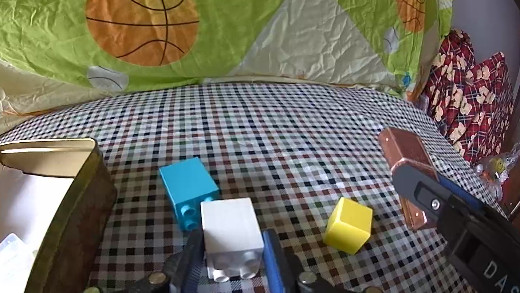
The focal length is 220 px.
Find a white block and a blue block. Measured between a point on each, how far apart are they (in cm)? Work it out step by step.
White block: pixel (232, 235), depth ≈ 12.1 cm
Blue block: pixel (188, 191), depth ≈ 14.4 cm
Offset across the image ≈ 3.7 cm
Depth offset = 14.4 − 12.1 = 2.3 cm
Total distance = √(offset across the image² + depth offset²) = √(3.7² + 2.3²) = 4.4 cm
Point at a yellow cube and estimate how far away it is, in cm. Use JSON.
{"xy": [348, 229], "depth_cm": 13.3}
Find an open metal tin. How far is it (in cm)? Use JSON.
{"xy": [68, 222], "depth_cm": 10.3}
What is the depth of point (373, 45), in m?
0.33
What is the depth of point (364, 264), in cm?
13.9
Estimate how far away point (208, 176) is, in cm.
15.4
